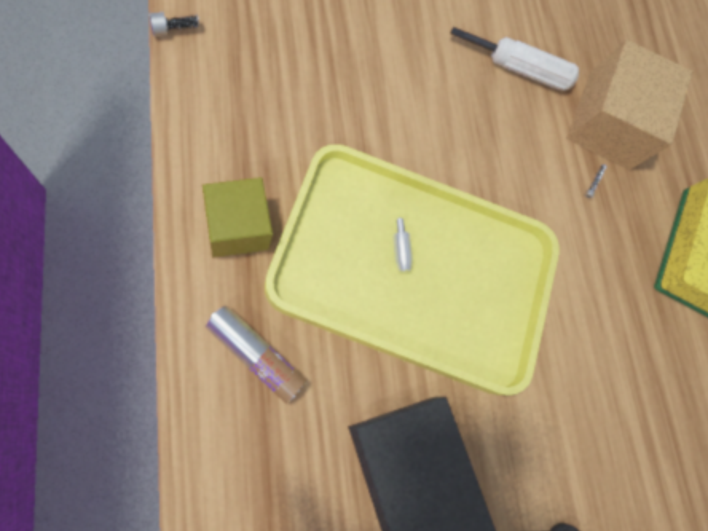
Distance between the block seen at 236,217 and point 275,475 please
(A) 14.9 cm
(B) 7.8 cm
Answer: A
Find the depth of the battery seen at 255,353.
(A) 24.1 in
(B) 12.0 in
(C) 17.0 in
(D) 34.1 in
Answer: B
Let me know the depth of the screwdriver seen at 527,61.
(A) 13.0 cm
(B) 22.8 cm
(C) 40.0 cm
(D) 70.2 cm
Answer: C
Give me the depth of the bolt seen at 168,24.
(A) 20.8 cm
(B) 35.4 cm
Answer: B
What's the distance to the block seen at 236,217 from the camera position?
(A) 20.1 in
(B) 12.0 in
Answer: B
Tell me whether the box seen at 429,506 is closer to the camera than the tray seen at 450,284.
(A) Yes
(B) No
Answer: A
